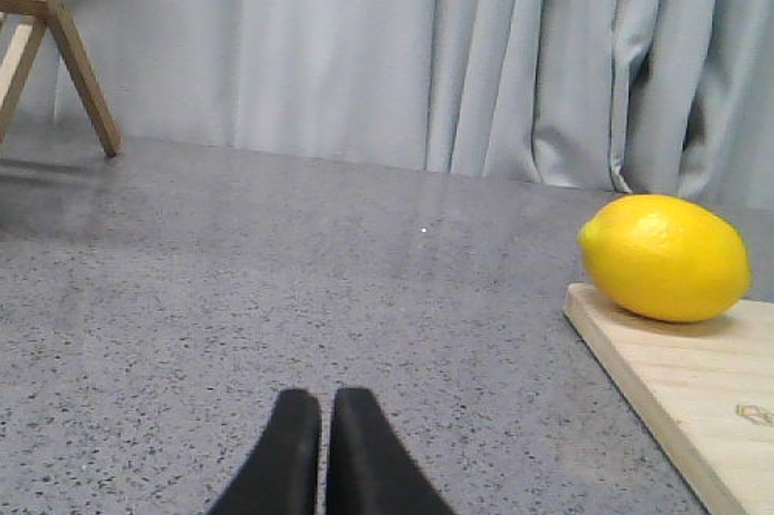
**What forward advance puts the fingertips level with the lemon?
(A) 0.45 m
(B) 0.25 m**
B

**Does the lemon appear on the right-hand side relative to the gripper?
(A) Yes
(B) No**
A

